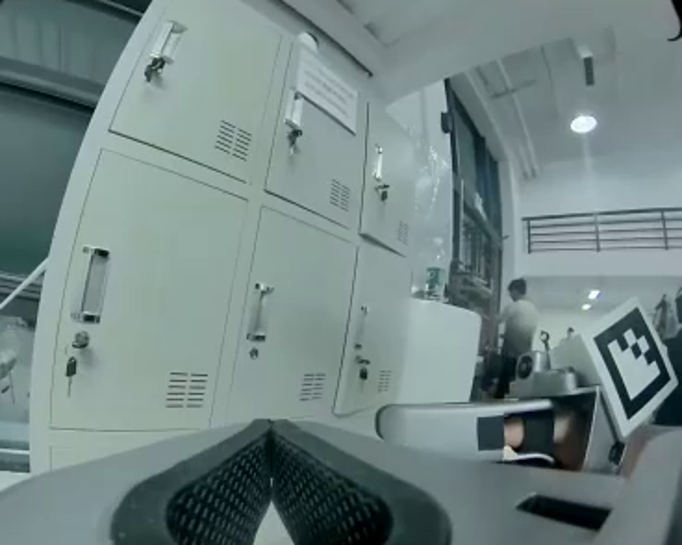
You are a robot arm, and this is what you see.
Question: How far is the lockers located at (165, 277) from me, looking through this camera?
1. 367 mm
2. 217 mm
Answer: 1

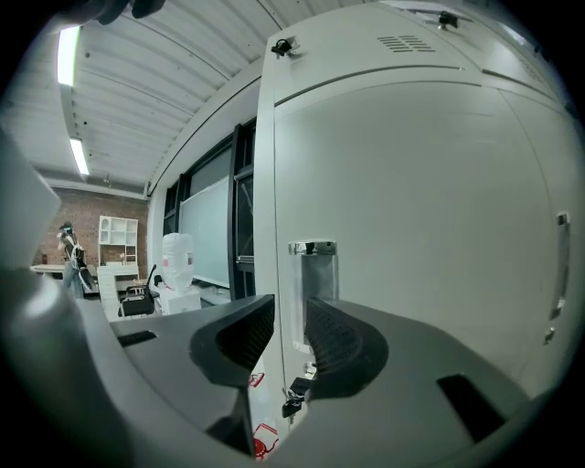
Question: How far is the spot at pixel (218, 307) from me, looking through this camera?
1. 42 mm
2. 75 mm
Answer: 2

